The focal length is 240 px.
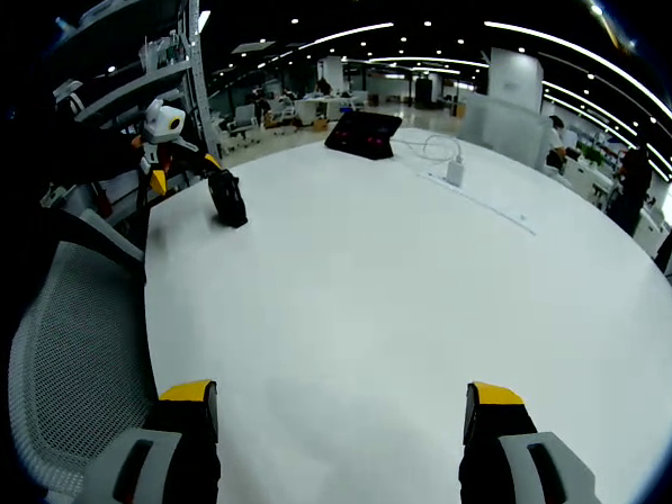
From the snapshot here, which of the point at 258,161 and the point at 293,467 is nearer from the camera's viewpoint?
the point at 293,467

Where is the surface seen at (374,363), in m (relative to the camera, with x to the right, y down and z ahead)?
(0.033, 0.097, 0.190)

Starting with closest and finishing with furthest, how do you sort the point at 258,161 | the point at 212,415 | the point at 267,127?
the point at 212,415, the point at 258,161, the point at 267,127

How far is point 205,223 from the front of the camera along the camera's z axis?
407 millimetres

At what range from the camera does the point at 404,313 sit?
0.749 feet

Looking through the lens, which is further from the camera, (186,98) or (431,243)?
(186,98)

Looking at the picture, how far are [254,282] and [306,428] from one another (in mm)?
179

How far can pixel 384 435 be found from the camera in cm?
14.0

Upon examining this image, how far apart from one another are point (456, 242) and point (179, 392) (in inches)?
13.60

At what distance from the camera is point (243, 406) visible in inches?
6.36

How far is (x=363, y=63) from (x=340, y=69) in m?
0.729

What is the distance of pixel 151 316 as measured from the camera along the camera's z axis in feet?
0.799

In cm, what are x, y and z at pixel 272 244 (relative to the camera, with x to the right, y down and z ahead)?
(-8.9, -1.1, 32.9)

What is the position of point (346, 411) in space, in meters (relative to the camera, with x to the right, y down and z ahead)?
(0.007, 0.125, 0.158)

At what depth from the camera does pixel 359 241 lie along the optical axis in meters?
0.321

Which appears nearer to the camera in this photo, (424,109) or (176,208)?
(176,208)

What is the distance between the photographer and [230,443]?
13.3 cm

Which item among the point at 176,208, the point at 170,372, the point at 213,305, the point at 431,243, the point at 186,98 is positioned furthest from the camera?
the point at 186,98

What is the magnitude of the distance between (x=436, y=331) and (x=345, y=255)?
5.68 inches

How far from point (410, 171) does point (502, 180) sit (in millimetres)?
262

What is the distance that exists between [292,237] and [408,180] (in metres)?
0.284

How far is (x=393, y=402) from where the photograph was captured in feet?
0.528

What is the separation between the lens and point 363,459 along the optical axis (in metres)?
0.126
